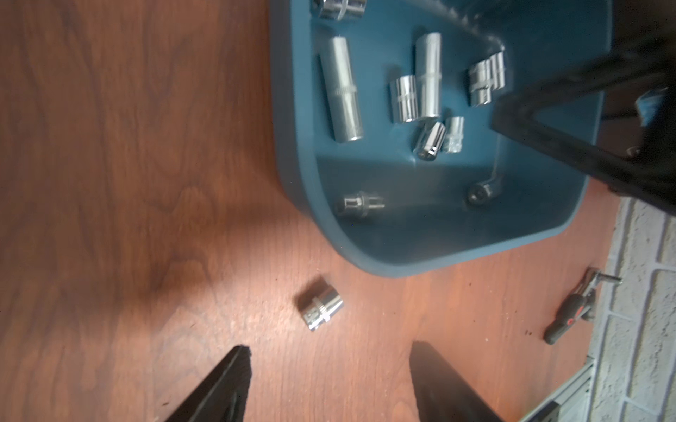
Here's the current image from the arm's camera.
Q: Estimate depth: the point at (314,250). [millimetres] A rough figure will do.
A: Approximately 151mm.
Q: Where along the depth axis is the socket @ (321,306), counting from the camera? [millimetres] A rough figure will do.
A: Approximately 143mm.
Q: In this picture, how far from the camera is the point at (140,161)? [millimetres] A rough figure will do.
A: Approximately 103mm.
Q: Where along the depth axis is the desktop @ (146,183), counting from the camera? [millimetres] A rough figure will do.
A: Approximately 105mm.
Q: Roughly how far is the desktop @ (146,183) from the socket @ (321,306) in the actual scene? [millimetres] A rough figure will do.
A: Approximately 106mm.
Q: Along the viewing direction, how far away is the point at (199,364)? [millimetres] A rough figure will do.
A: Approximately 126mm.
